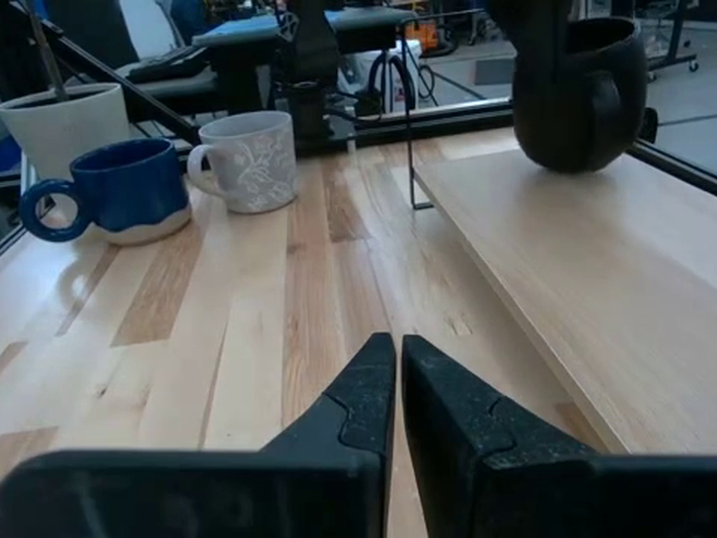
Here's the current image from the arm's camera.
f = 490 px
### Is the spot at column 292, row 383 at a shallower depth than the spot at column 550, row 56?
yes

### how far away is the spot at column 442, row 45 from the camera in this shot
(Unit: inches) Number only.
212.8

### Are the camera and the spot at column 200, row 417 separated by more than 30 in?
no

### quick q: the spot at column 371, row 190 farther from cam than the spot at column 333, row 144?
no

